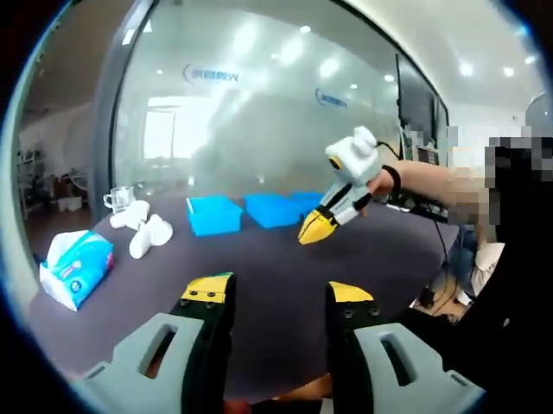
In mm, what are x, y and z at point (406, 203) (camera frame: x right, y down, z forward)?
(608, 26, 744)

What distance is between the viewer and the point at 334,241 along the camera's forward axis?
39.0cm

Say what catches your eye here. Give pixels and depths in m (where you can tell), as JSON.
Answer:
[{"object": "blue bins", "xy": [214, 214], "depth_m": 0.377}, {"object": "tissue pack", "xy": [77, 268]}, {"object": "glass mug", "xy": [117, 197]}]

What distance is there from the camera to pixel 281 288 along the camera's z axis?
234 mm

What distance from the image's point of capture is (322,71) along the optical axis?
81.6 centimetres

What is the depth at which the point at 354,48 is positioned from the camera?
0.878 metres

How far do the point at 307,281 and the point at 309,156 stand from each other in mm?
740

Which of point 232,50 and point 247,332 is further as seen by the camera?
point 232,50

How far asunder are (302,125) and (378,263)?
73.3 cm

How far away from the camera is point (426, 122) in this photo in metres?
0.789

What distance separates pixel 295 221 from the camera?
489mm

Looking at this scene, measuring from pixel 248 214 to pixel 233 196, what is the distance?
0.250 m

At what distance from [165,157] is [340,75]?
1.029 m

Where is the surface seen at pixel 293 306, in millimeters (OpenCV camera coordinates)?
(14, 134, 199)

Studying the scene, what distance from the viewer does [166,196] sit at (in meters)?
0.635

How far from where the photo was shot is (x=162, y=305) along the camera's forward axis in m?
0.161

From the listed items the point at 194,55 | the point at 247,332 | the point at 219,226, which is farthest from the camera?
the point at 194,55

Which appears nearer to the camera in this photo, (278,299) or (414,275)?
(278,299)
